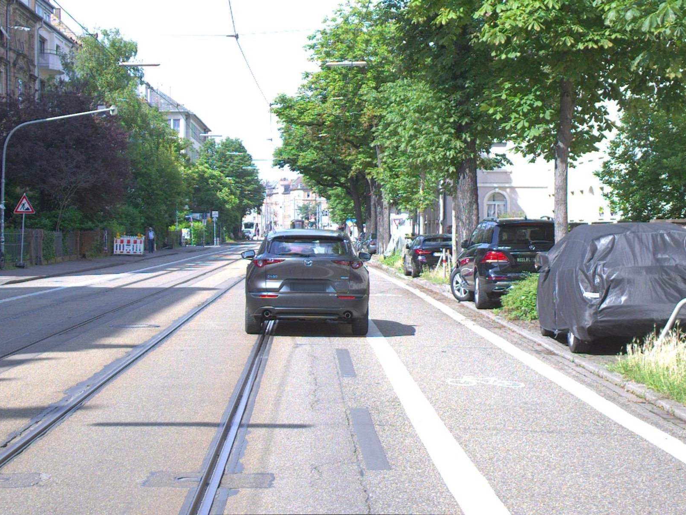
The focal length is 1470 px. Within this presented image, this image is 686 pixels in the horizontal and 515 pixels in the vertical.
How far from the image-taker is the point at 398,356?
17.7 metres

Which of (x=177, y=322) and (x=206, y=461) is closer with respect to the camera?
(x=206, y=461)

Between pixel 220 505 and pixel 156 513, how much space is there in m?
0.44

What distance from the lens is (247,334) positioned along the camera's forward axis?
2086 cm

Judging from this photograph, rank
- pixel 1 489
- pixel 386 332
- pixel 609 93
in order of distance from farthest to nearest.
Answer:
pixel 609 93, pixel 386 332, pixel 1 489

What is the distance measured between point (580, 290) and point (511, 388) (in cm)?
464

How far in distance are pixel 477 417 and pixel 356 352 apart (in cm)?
577

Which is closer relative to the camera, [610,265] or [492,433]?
[492,433]

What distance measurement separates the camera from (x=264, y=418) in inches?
472

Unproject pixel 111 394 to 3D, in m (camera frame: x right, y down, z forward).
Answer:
(-2.13, 1.25, 13.49)

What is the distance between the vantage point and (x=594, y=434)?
455 inches

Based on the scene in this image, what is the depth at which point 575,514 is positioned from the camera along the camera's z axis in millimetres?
8153

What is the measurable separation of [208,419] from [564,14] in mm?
13588

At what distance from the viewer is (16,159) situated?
70.6 m

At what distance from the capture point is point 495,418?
12.4 metres

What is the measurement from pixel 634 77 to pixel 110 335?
9790 mm

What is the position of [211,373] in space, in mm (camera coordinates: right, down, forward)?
(-1376, 1203, 15379)

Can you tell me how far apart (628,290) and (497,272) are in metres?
9.47

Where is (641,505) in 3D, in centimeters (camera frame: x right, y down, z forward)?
(173, 143, 857)

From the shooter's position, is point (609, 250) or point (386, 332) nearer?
point (609, 250)

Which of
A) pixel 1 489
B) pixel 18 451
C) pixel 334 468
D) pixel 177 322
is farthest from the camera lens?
pixel 177 322

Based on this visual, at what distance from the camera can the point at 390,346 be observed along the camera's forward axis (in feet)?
62.9

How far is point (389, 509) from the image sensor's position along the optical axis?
26.7 ft
